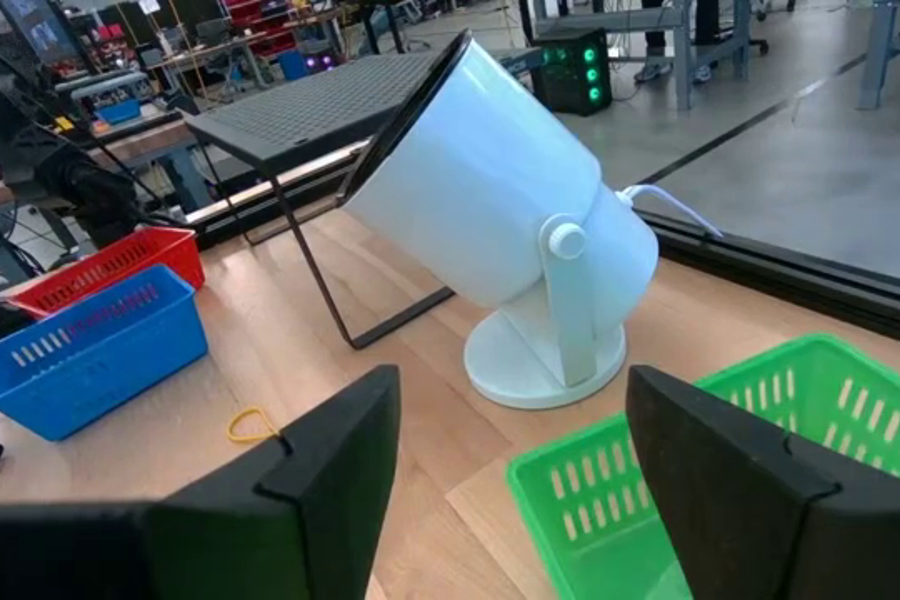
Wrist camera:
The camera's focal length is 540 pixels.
how far forward must the claw go to be level with the green basket near column 810, row 385
Report lengths in inches. Just the number. Answer: 4.4
how far forward must the claw go to be level with the blue basket near column 74, row 365
Report lengths in inches. Just the number. Answer: 9.7
Looking at the gripper, is the blue basket near column 74, row 365 off to its left or its right? Answer: left
Do you need to move left to be aligned with the green basket near column 810, row 385? Answer: no
